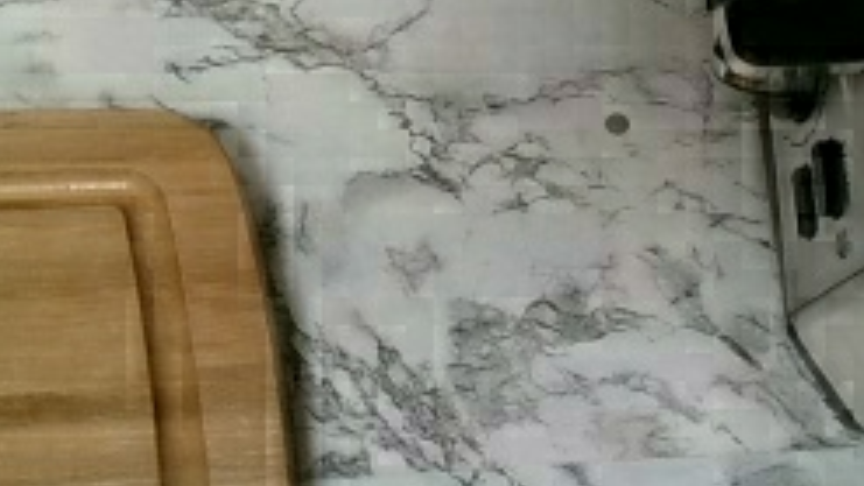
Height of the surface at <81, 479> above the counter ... 2.0 cm
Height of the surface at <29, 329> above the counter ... 2.0 cm
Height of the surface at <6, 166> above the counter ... 2.0 cm
